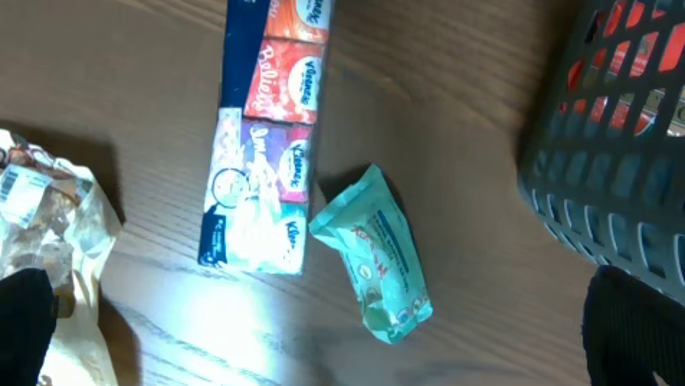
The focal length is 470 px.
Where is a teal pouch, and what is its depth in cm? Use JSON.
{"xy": [360, 225], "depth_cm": 33.0}
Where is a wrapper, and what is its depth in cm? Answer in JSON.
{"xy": [43, 225], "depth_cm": 34.1}
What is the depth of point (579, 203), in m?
0.269
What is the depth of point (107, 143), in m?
0.377
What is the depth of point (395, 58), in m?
0.379
